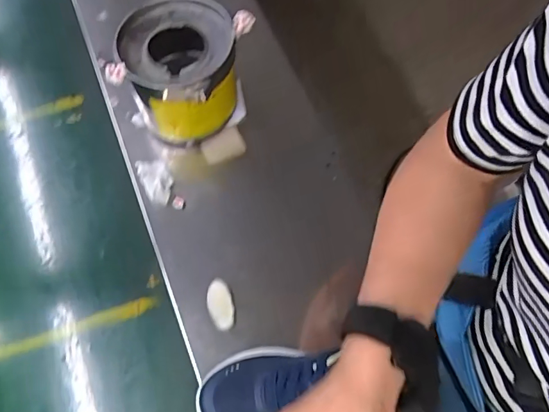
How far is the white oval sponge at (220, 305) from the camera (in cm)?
51.8
